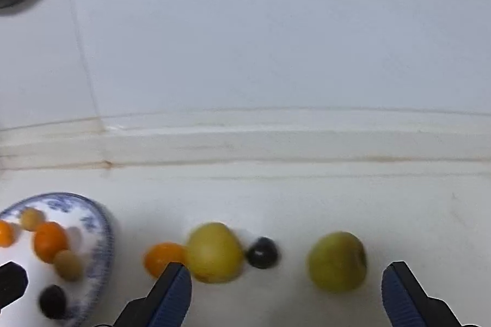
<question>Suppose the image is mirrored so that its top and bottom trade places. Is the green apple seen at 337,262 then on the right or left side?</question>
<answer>Right.</answer>
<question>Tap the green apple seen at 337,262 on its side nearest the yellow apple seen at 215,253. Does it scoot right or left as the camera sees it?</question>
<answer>Right.</answer>
